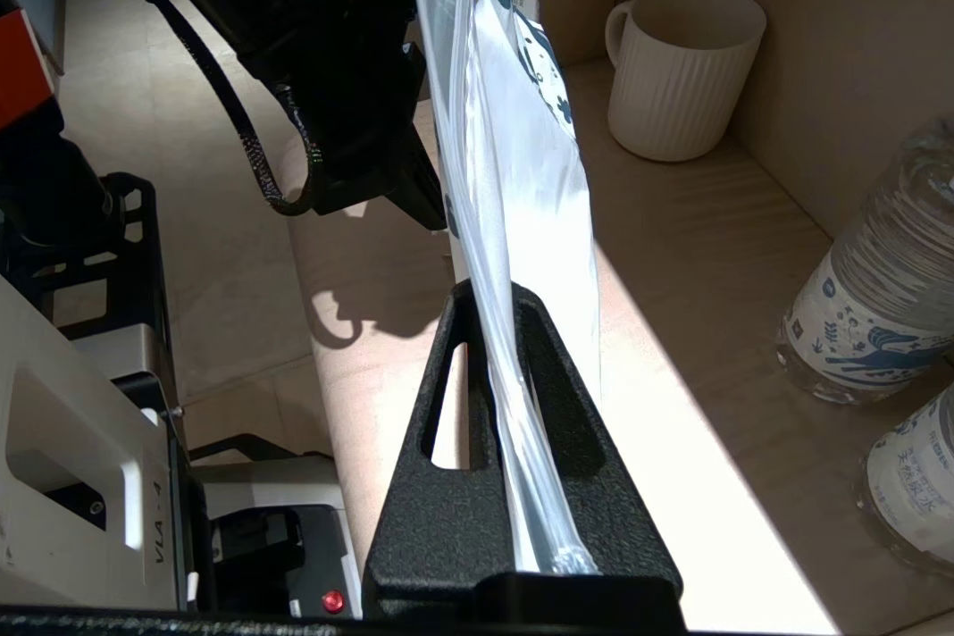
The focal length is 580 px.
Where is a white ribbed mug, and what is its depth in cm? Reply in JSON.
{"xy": [677, 74], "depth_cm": 37.9}
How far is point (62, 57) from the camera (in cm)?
216.9
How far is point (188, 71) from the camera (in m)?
2.004
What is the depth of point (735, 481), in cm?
30.1
